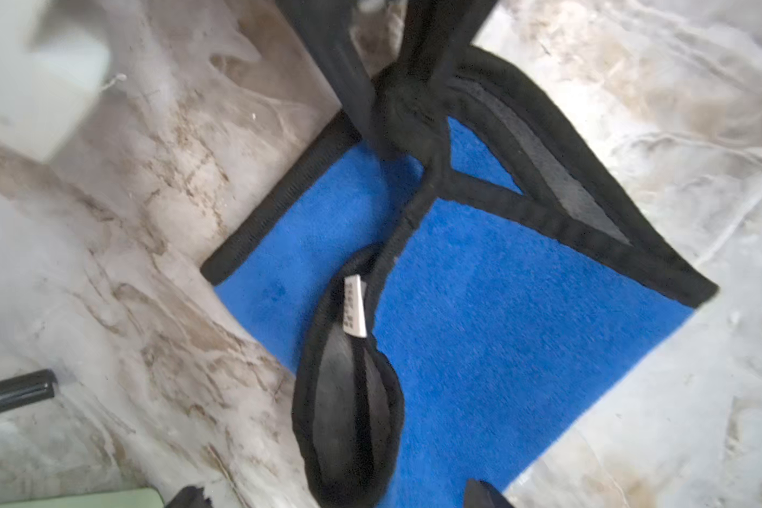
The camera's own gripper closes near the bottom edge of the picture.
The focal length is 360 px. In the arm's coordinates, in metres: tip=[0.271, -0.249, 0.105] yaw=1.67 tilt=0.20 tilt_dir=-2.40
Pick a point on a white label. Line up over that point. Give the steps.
White label: pixel (353, 283)
Going straight down, the gripper lands at: (358, 361)
Gap right in the image ≈ -0.003 m
Gap up in the image ≈ 0.033 m
Image right, in the arm's axes = (cos(yaw), sin(yaw)) = (cos(1.67), sin(1.67)) = (-0.099, 0.995)
Image up, in the arm's axes = (-sin(yaw), cos(yaw)) = (-0.995, -0.099)
Move = gap right × image right + gap up × image up = -0.003 × (-0.099, 0.995) + 0.033 × (-0.995, -0.099) = (-0.033, -0.006) m
Goal = tip + move = (0.271, -0.249) + (-0.033, -0.006) = (0.238, -0.255) m
Length of the move = √((-0.033)² + (-0.006)²) = 0.034 m
Already lined up (within 0.02 m)? 0.034 ≥ 0.02, so no
